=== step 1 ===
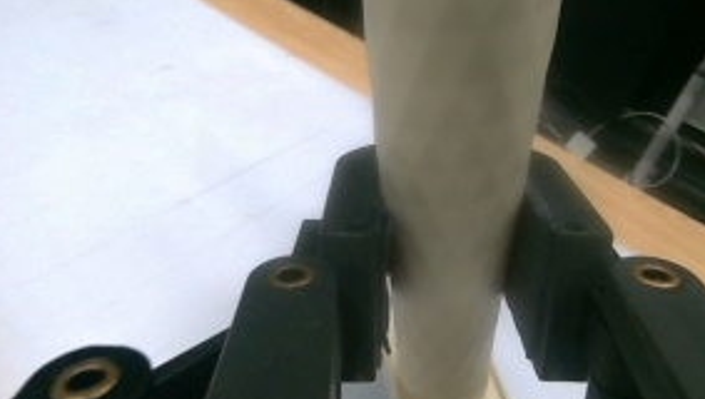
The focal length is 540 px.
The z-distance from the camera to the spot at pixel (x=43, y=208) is 25.2 centimeters.
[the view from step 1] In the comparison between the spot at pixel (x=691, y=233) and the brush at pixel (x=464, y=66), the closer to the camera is the brush at pixel (x=464, y=66).
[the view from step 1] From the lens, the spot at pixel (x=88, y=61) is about 34.6 centimeters away.
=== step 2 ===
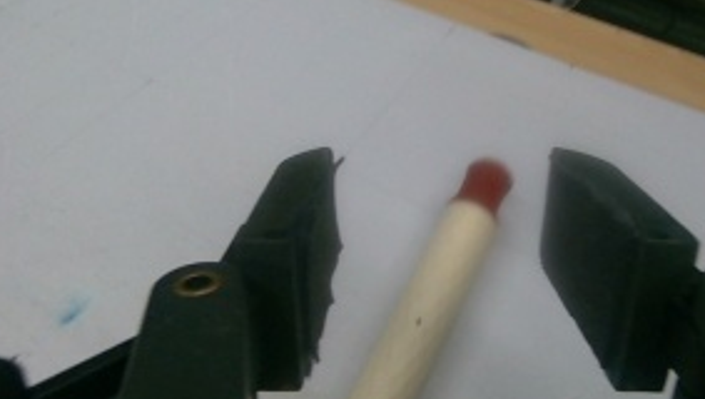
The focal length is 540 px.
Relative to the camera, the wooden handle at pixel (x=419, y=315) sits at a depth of 19.4 centimeters.
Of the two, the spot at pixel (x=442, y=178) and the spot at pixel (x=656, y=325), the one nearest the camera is the spot at pixel (x=656, y=325).
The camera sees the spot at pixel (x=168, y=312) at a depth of 6.7 centimeters.
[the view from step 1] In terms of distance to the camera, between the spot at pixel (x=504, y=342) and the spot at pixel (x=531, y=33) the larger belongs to the spot at pixel (x=504, y=342).
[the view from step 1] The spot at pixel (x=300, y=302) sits 6.7 centimeters from the camera.
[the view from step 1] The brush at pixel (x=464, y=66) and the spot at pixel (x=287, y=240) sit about 20.3 centimeters from each other.
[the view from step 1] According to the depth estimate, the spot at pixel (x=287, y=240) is 26.0 centimeters from the camera.
